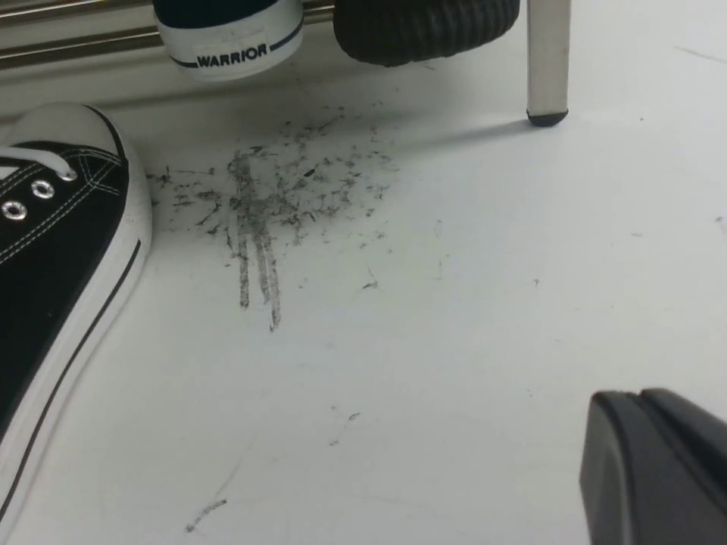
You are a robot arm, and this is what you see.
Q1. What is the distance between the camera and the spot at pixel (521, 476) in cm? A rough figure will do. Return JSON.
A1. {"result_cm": 24}

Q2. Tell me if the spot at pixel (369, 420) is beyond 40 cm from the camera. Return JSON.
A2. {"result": false}

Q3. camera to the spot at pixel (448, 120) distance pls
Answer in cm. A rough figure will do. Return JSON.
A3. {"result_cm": 40}

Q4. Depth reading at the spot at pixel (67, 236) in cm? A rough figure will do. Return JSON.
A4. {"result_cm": 31}

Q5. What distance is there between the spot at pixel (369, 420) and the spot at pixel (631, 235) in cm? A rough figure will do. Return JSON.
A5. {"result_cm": 15}

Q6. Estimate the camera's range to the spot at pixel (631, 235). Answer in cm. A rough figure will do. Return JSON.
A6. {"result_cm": 31}

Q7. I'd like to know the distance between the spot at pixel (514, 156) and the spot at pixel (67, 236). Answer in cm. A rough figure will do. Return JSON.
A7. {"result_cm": 23}

